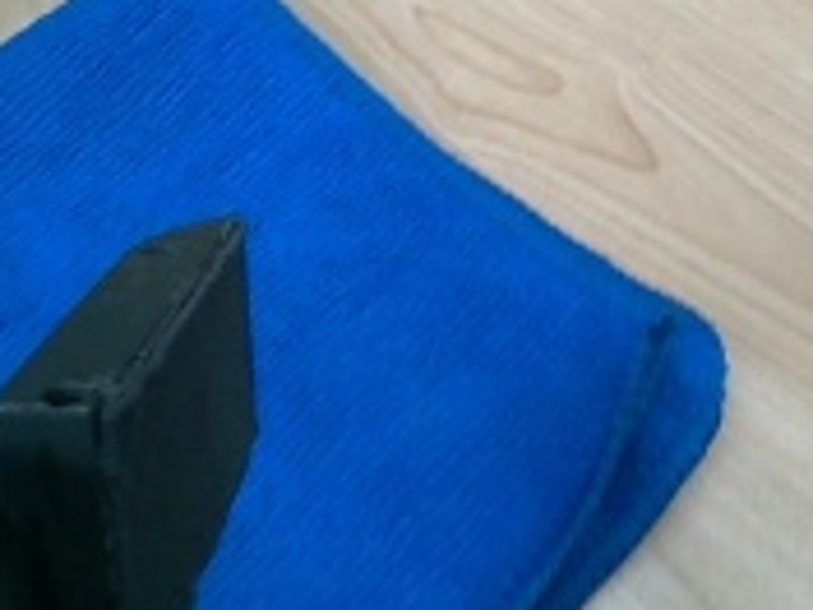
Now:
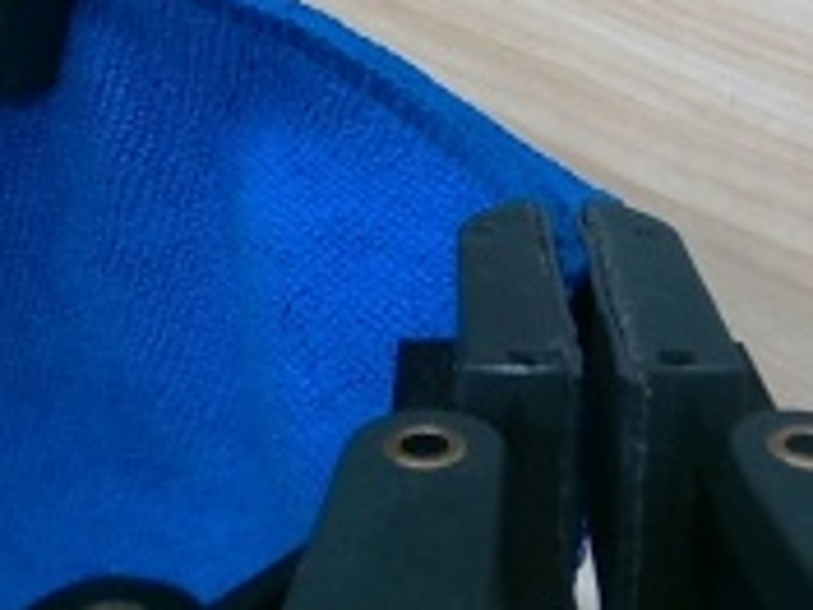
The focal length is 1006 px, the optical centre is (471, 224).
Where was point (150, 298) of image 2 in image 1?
moved
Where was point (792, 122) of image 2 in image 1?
out of view
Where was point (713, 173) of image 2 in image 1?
out of view
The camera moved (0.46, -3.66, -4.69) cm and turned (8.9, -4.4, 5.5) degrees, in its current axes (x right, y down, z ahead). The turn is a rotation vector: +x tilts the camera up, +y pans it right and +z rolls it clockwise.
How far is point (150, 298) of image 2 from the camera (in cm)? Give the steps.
Match in image 1: it moved, so can't triangulate
Estimated depth ≈ 16.3 cm
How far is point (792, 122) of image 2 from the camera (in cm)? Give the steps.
Match in image 1: out of view, so can't triangulate
Estimated depth ≈ 29.4 cm
